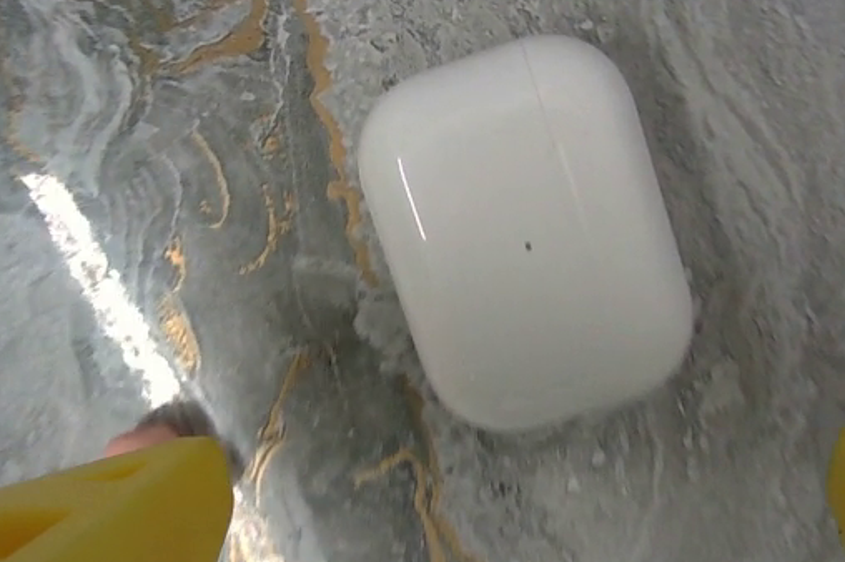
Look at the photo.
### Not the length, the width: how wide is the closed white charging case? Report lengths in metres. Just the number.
0.043

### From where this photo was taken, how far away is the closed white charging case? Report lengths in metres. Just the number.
0.096

